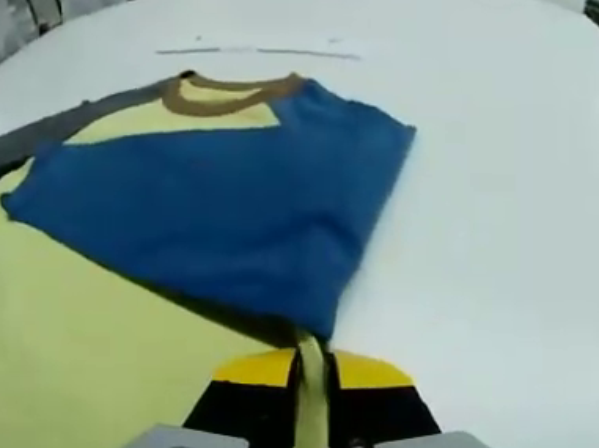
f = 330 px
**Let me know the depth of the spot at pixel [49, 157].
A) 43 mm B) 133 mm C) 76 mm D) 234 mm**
D) 234 mm

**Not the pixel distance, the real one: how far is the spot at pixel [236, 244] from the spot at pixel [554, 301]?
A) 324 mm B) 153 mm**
B) 153 mm

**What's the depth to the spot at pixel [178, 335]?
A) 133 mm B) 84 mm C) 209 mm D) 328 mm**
A) 133 mm

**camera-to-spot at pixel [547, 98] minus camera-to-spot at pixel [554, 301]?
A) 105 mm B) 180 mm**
A) 105 mm

